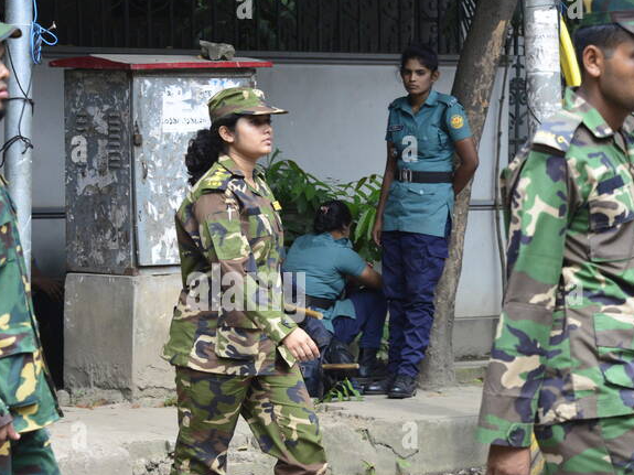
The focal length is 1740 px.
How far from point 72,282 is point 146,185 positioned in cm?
69

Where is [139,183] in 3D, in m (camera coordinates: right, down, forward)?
(-0.95, -0.29, 9.34)

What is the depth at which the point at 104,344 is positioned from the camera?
9349mm

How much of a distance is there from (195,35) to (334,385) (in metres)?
2.70

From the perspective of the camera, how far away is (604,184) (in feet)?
13.6

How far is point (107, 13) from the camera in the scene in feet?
35.4

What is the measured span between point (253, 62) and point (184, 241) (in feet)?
11.9

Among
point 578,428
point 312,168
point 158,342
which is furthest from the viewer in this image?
point 312,168

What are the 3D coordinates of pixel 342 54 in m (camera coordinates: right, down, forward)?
(0.17, -1.22, 11.71)

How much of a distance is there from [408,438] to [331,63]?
367 centimetres

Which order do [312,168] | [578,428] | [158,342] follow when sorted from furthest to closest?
[312,168] > [158,342] > [578,428]

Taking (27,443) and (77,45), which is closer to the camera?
(27,443)

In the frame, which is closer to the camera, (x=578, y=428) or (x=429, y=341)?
(x=578, y=428)

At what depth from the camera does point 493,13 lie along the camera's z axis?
32.6ft

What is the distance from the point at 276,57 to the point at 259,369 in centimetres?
554

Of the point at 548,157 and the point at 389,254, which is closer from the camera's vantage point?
the point at 548,157

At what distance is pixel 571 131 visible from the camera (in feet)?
13.7

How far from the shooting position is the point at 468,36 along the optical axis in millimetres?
10086

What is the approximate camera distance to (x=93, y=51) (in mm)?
10723

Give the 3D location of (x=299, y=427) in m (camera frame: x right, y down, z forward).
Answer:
(-0.06, 0.68, 6.19)

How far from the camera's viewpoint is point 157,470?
8.15 metres

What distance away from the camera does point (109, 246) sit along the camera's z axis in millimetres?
9383

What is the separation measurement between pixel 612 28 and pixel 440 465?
4.95m
